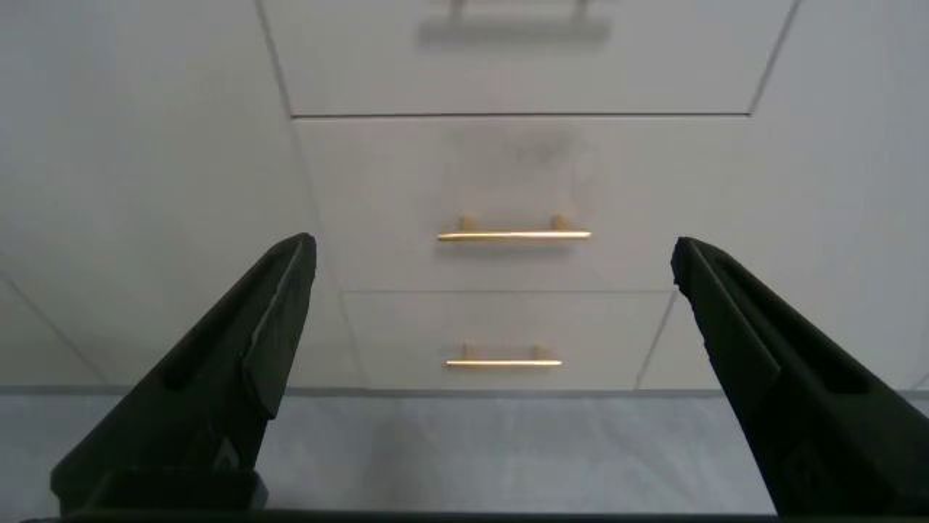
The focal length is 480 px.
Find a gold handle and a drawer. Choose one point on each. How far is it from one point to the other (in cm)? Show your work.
Gold handle: at (559, 233), depth: about 48.6 cm
Drawer: at (382, 57), depth: about 36.9 cm
Gap across the image: about 20.8 cm
Depth gap = 48.6 - 36.9 = 11.7 cm
Straight-line distance = sqrt(gap across the image^2 + depth gap^2) = sqrt(20.8^2 + 11.7^2) = 23.9 cm
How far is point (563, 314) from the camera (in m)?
0.607
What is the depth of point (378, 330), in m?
0.632
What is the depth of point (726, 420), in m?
0.718
